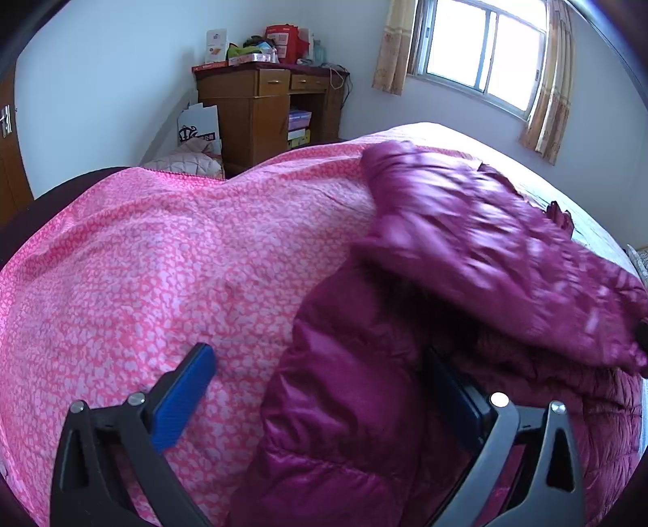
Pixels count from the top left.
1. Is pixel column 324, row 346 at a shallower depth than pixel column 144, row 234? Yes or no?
Yes
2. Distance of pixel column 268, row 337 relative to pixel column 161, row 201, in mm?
146 millimeters
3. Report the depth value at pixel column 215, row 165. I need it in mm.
1191 millimeters
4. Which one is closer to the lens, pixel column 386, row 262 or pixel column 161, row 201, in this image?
Pixel column 386, row 262
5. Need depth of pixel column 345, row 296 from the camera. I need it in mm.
100 millimeters
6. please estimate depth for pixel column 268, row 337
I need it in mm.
110 millimeters
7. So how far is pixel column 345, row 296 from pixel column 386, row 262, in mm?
22 millimeters
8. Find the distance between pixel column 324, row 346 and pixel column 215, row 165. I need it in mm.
1387 millimeters
